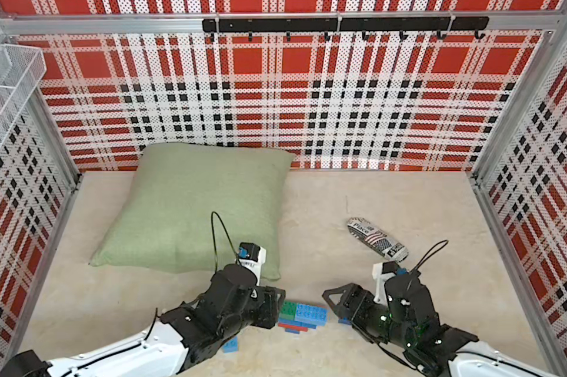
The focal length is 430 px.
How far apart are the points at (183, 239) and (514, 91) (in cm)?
88.5
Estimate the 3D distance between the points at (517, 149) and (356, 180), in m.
0.416
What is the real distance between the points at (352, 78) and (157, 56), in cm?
46.9
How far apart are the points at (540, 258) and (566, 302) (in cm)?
12.4
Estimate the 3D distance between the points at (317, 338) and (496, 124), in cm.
75.0
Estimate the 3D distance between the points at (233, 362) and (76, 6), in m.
0.809
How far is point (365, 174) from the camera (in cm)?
127.8
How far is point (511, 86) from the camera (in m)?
1.060
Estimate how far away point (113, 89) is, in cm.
106.6
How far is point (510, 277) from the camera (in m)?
1.031
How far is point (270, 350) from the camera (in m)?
0.911
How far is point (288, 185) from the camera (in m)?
1.171
